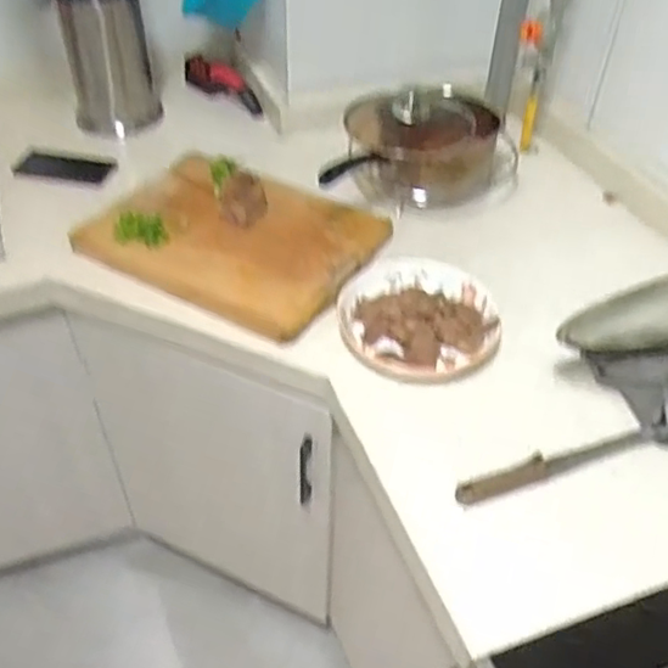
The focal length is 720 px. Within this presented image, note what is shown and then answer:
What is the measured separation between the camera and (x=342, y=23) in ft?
4.036

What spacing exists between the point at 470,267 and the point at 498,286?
0.054 metres

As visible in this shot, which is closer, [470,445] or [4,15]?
[470,445]

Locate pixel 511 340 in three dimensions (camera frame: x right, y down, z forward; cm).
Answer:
(22.3, 0.9, 91.4)

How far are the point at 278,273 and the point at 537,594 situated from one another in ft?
1.711

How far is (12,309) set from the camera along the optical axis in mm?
1061

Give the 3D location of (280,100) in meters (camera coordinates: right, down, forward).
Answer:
(-0.097, -0.416, 1.299)

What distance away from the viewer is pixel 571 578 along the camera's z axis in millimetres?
687

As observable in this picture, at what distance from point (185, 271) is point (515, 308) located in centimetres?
45.0

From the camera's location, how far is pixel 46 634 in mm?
1429

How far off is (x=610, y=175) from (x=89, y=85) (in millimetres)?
909

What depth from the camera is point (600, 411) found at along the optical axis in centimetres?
84.0

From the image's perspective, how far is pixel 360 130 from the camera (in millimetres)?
1118

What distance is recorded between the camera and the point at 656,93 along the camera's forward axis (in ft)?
3.516

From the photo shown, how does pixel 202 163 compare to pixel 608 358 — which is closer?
pixel 608 358

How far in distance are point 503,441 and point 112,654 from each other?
39.82 inches

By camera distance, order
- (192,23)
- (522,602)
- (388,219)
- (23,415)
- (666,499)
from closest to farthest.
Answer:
(522,602) < (666,499) < (388,219) < (23,415) < (192,23)

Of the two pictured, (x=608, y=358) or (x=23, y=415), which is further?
(x=23, y=415)

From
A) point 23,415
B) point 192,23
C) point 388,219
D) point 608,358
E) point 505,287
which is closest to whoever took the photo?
point 608,358

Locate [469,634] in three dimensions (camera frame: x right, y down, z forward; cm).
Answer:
(12.2, 27.4, 64.8)

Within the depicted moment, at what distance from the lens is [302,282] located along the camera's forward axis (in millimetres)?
964

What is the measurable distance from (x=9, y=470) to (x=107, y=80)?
2.478 feet

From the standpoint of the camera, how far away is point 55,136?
1.313 metres
